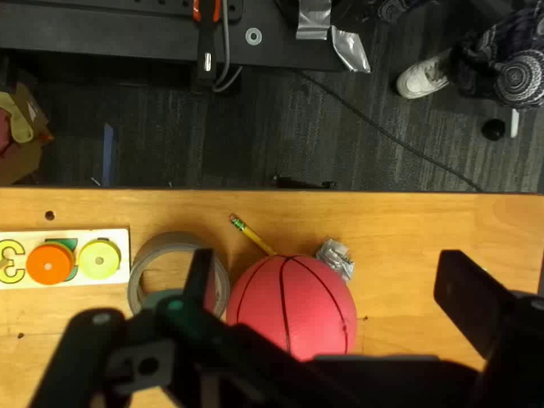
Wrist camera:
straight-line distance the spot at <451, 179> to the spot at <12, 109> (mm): 1398
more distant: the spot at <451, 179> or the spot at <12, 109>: spot at <451, 179>
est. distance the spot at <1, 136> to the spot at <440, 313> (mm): 1114
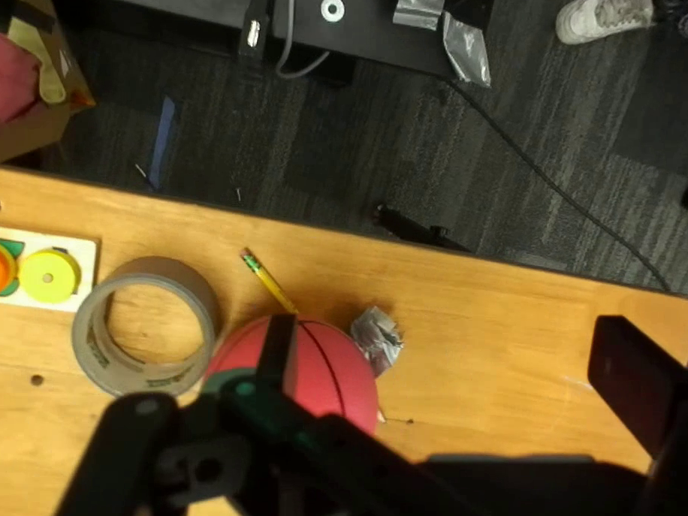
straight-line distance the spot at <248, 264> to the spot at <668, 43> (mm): 1355
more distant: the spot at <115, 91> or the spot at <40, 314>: spot at <115, 91>
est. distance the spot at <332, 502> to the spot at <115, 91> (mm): 1268
